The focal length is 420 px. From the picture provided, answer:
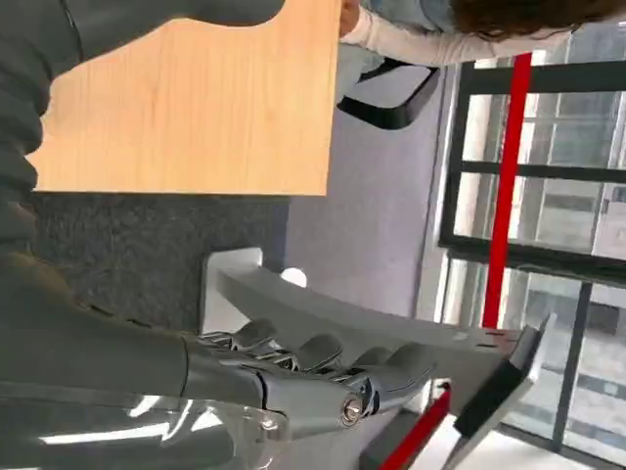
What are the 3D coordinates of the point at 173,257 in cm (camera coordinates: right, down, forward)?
(-46.4, 7.3, 140.7)

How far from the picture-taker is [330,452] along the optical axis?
103.48 inches

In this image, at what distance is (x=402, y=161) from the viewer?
9.663 feet

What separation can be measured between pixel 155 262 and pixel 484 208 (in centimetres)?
294.8

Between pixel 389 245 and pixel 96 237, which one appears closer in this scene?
pixel 96 237

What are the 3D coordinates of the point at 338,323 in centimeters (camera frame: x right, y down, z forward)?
(7.5, 25.8, 123.3)

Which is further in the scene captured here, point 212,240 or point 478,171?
point 478,171

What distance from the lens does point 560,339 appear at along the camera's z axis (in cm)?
326.3

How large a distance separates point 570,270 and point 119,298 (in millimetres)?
3066

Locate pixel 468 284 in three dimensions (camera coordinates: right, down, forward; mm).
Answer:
(1348, 431, 3672)

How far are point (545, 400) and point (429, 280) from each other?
1.313m

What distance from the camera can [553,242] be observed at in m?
3.214

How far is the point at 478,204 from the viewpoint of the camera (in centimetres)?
356.7

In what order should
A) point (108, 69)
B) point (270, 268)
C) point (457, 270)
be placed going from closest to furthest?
1. point (108, 69)
2. point (270, 268)
3. point (457, 270)

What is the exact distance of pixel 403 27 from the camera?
0.961 meters

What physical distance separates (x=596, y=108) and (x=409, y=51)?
2.699 m

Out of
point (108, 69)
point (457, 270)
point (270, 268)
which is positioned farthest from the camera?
point (457, 270)

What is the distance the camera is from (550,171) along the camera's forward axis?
3.161 meters

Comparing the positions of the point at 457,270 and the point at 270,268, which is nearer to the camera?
the point at 270,268

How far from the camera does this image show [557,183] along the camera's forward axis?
316.1cm

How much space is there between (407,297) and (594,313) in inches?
54.16

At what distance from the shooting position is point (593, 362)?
3.174 metres

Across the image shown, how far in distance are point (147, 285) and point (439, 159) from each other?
2.768 m
